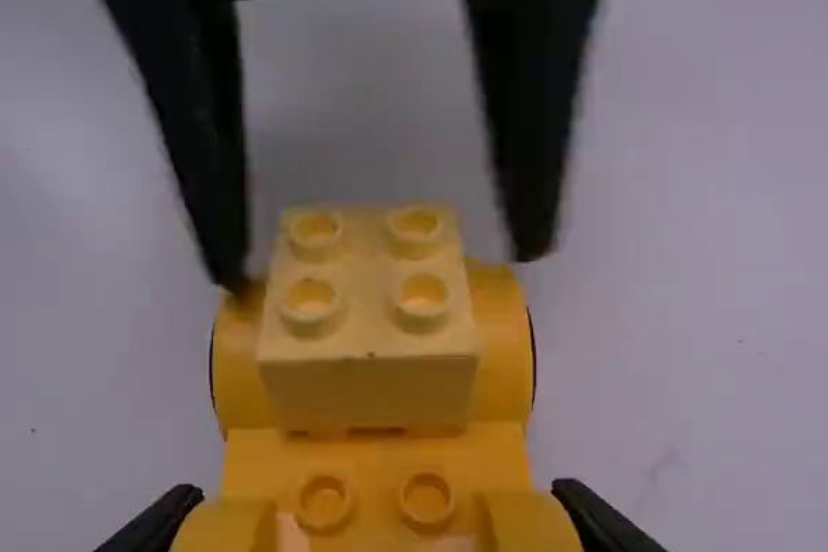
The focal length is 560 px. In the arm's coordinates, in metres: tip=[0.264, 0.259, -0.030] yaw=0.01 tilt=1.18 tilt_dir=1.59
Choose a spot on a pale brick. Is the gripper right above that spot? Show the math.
Pale brick: pixel (370, 377)
Going straight down, the gripper lands at: (382, 515)
Offset right in the image ≈ -0.001 m
Offset up in the image ≈ 0.010 m
Image right, in the arm's axes = (cos(yaw), sin(yaw)) = (cos(0.01), sin(0.01)) = (1.000, 0.010)
Image up, in the arm's axes = (-sin(yaw), cos(yaw)) = (-0.010, 1.000)
Move = offset right × image right + offset up × image up = -0.001 × (1.000, 0.010) + 0.010 × (-0.010, 1.000) = (-0.001, 0.010) m
Target = tip + move = (0.264, 0.259) + (-0.001, 0.010) = (0.263, 0.269) m
Length of the move = √((-0.001)² + 0.010²) = 0.010 m
Lined up (within 0.02 m)? 0.010 < 0.02, so yes
